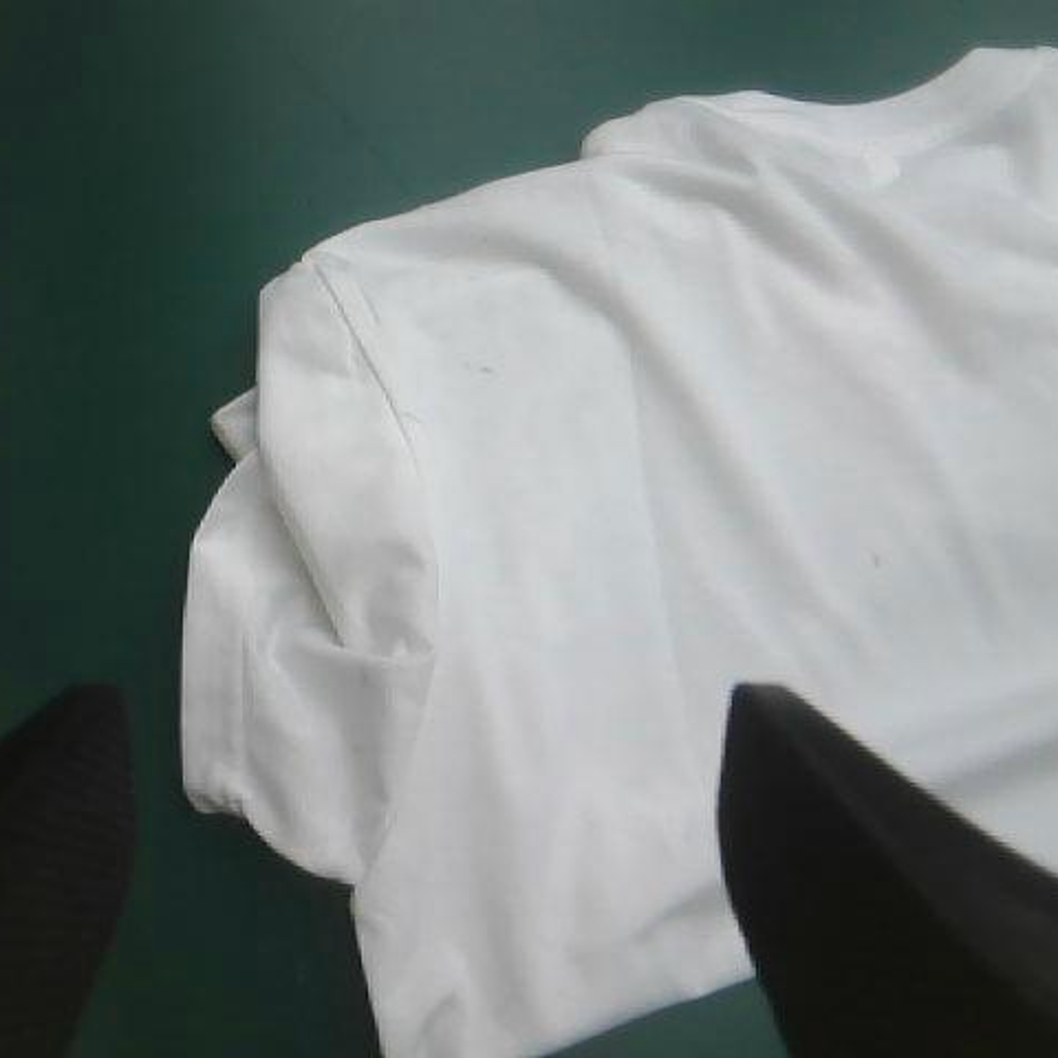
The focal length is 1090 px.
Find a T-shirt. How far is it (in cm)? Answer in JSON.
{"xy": [699, 508], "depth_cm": 38.9}
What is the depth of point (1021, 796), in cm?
37.2
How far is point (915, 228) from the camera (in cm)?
42.0
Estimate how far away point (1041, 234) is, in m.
0.424
